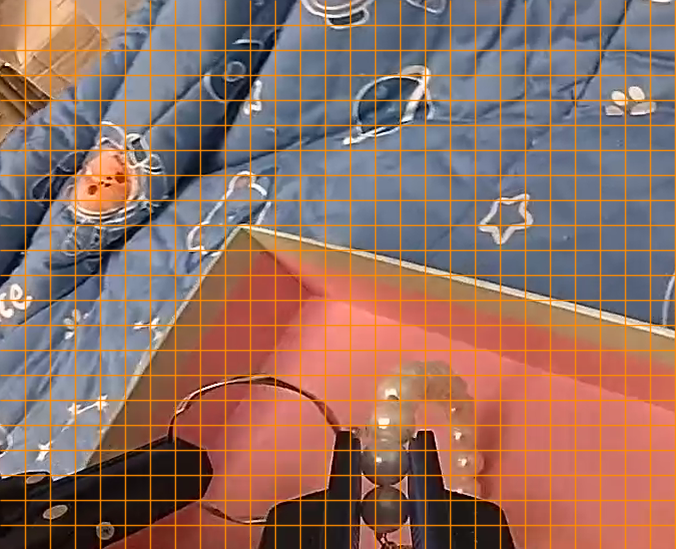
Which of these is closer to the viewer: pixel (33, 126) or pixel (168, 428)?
pixel (168, 428)
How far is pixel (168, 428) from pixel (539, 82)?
0.212 m
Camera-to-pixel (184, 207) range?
0.351 m
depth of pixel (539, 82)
0.251 m
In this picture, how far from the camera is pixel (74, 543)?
0.128 m
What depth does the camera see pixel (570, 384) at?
0.174 m
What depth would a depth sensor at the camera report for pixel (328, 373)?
0.233 m
